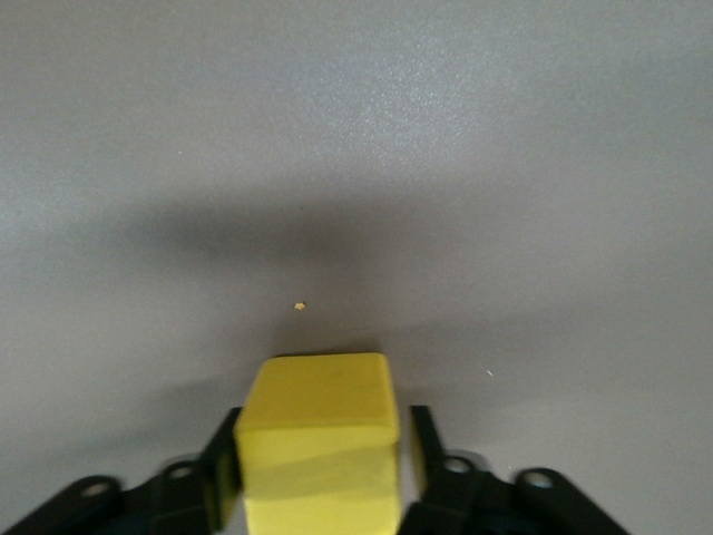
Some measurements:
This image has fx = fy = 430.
depth reading for the block near [320, 439]:
12 centimetres
distance camera to the point at [673, 391]:
17 centimetres
farther object (the point at [394, 479] | the point at [81, 307]):
the point at [81, 307]
the point at [478, 311] depth (from camera):
16 centimetres
